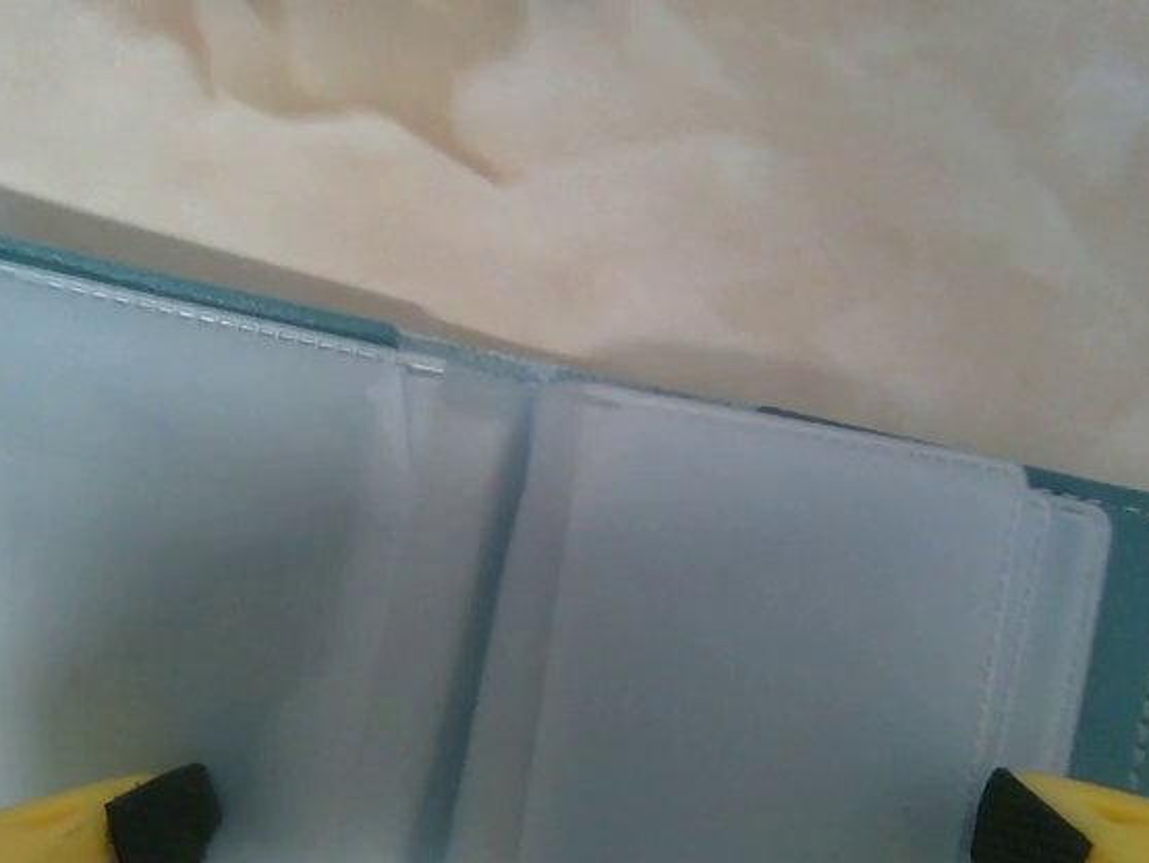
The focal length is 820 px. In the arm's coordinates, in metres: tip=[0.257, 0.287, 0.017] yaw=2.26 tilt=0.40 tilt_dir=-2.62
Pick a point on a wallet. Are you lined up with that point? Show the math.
Wallet: pixel (575, 683)
Spot straight below the gripper: (582, 805)
Offset right in the picture ~ -0.001 m
Offset up in the picture ~ 0.015 m
Picture right, in the arm's axes = (cos(yaw), sin(yaw)) = (cos(2.26), sin(2.26)) = (-0.636, 0.772)
Picture up, in the arm's axes = (-sin(yaw), cos(yaw)) = (-0.772, -0.636)
Move = offset right * picture right + offset up * picture up = -0.001 * (-0.636, 0.772) + 0.015 * (-0.772, -0.636) = (-0.011, -0.010) m
New position = tip + move = (0.257, 0.287) + (-0.011, -0.010) = (0.246, 0.277) m
Length of the move = sqrt((-0.011)**2 + (-0.010)**2) = 0.015 m
Lined up (within 0.02 m)? 0.015 < 0.02, so yes
